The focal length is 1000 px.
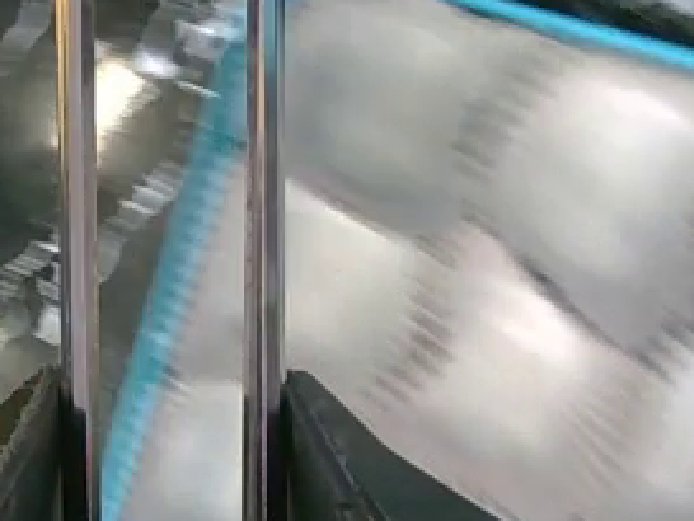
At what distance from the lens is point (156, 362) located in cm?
25.9

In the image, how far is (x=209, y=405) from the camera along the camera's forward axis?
0.280 metres

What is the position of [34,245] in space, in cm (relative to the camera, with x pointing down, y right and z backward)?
(-0.5, -9.7, -29.9)

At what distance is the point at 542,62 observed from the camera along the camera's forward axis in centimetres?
26.3

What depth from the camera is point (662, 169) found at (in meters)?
0.271

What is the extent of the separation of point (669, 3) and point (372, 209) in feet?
0.325

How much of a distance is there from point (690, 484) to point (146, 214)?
0.546 ft

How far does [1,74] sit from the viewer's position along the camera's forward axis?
29.5 centimetres

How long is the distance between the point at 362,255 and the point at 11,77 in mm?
121

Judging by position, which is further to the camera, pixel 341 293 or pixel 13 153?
pixel 13 153

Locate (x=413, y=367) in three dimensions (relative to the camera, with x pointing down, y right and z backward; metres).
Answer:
(0.028, 0.017, -0.268)

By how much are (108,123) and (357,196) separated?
80mm

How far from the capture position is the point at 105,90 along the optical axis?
0.294m

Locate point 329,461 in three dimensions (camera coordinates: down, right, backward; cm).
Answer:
(2.1, -0.2, -10.7)

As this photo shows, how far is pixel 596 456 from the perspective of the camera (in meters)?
0.272

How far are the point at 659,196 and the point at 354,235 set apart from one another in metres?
0.078

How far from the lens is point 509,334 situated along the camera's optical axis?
26.9 centimetres

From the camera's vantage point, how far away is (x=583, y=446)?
0.273m
